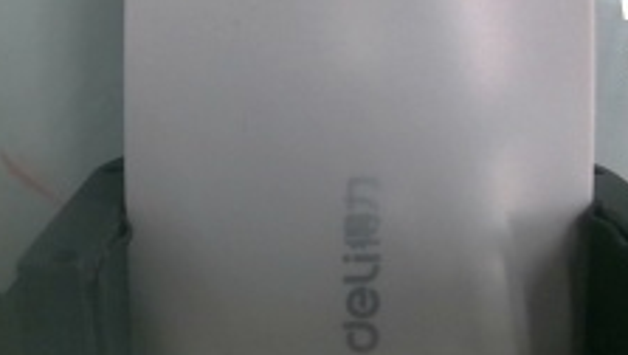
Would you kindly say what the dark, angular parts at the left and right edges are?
They appear to be the gripper's fingers or jaws.

Say how far the spot at (170, 164) is from the spot at pixel (356, 100).
2.3 cm.

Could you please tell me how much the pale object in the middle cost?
I can't tell from the photo.

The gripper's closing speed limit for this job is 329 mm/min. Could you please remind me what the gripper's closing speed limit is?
329 mm/min.

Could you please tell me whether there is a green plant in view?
No, there is no green plant in view.

